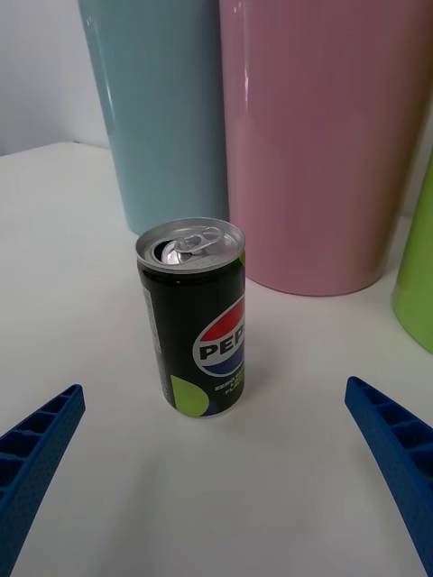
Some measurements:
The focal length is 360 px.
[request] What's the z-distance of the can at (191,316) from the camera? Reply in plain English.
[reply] 15.8 centimeters.
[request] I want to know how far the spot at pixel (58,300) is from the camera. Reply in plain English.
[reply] The depth is 30.7 centimeters.
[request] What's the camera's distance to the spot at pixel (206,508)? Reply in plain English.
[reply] That's 16.6 centimeters.
